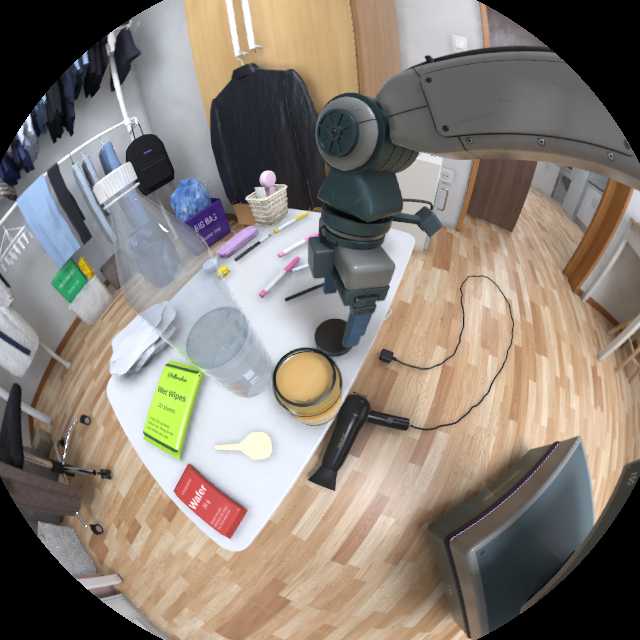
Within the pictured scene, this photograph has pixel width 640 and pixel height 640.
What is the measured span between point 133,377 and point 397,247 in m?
0.704

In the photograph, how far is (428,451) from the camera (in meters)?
0.470

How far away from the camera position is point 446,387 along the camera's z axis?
573 mm

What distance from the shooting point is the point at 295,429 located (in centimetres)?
27.8

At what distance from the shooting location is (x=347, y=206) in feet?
0.516

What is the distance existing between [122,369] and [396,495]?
72.6cm

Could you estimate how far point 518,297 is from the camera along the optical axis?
0.741 meters

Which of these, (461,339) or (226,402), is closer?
(226,402)

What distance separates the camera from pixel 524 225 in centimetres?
118.5

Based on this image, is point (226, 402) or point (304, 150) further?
point (304, 150)

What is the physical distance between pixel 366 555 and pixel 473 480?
0.367 metres

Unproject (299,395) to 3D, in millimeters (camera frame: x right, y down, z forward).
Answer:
(-22, 80, 218)

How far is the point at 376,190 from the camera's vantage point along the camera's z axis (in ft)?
0.475

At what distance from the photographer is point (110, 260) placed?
1058 mm

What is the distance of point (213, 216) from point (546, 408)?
1880mm

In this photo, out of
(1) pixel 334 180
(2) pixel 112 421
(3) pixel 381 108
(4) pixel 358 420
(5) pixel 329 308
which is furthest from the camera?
(2) pixel 112 421

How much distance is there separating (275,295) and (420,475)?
60.0 cm

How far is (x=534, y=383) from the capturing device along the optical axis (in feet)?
1.650

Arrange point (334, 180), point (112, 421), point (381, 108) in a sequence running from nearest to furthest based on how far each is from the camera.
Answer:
point (381, 108), point (334, 180), point (112, 421)

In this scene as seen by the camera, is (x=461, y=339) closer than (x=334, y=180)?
No

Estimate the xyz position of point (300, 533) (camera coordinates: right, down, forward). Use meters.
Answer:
(-0.052, 0.568, 0.367)

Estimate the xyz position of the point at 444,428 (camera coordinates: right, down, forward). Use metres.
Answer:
(0.365, 0.318, 0.500)

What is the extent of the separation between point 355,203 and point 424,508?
0.690 meters
